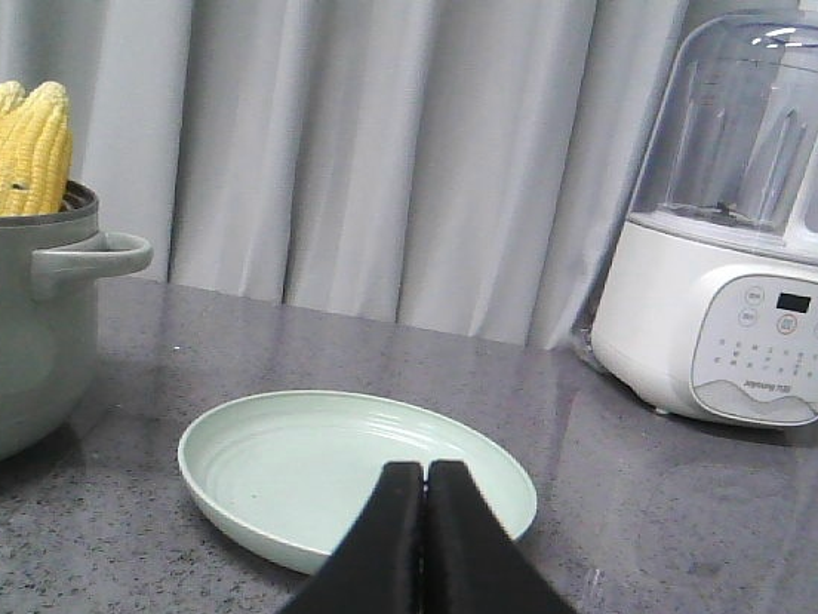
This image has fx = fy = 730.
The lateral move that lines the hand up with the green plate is 7.7 centimetres to the left.
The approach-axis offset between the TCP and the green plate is 28.2 centimetres.
